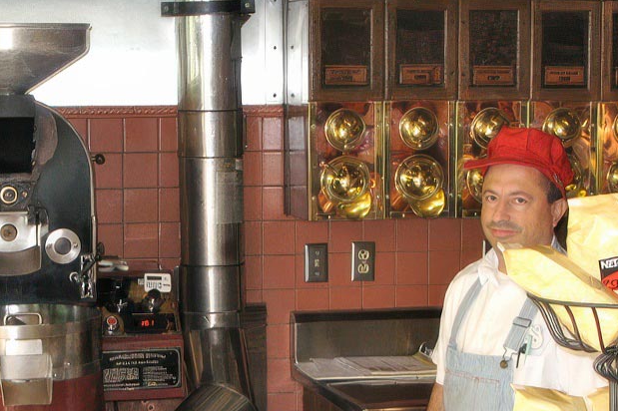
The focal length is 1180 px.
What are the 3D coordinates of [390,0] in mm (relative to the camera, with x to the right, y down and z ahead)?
(264, -663, 3803)

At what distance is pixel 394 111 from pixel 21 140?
129cm

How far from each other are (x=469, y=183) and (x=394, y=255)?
44cm

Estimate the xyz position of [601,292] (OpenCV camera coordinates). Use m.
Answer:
(0.37, 0.11, 1.50)

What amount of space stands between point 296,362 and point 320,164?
0.74m

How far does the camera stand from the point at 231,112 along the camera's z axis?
12.2 ft

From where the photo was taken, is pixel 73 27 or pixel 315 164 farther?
pixel 315 164

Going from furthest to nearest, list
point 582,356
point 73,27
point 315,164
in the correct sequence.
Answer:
point 315,164 → point 73,27 → point 582,356

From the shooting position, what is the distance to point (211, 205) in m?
3.74

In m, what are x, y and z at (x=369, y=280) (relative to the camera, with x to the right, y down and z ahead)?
(0.22, 0.27, 4.18)

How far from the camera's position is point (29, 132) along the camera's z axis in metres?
3.12

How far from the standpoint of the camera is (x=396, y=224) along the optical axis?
4.18 meters

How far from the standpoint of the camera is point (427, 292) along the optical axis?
4.23 m

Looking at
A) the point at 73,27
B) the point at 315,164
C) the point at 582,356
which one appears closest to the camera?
the point at 582,356

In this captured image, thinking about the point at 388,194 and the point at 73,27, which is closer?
the point at 73,27

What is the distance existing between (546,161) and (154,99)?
176cm

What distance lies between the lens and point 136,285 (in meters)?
3.89

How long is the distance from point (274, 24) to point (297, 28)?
0.15 meters

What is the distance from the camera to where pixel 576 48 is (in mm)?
3974

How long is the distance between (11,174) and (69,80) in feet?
3.09

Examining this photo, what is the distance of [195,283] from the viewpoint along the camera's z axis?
3.78 metres

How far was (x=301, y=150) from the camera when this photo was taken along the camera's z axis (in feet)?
12.8

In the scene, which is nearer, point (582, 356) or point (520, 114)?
point (582, 356)
